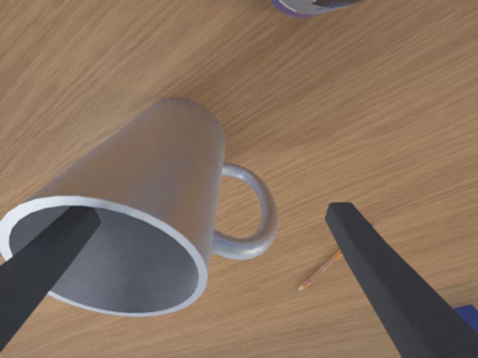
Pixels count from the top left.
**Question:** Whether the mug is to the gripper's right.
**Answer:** no

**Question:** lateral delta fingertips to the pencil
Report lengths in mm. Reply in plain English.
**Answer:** Should be 114 mm to the right.

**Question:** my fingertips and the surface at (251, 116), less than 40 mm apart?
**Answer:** no

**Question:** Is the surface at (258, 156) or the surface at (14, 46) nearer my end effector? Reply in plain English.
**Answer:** Closer one's the surface at (258, 156).

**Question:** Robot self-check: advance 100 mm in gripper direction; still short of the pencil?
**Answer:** no

